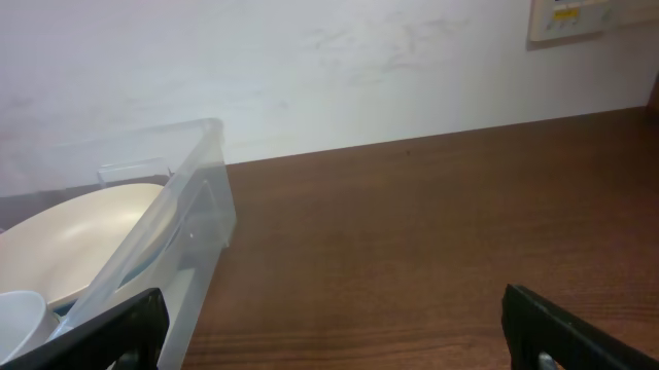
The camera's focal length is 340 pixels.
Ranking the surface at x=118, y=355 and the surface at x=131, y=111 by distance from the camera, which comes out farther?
the surface at x=131, y=111

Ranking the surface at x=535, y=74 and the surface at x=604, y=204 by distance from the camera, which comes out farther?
the surface at x=535, y=74

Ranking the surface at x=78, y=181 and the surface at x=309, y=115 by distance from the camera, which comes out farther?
the surface at x=309, y=115

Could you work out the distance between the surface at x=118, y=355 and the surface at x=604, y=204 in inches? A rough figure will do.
around 19 inches

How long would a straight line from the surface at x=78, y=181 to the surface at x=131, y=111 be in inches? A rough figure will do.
around 8 inches

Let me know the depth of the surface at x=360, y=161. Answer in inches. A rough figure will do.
around 22 inches

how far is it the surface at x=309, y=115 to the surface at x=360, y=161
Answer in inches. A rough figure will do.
around 5 inches

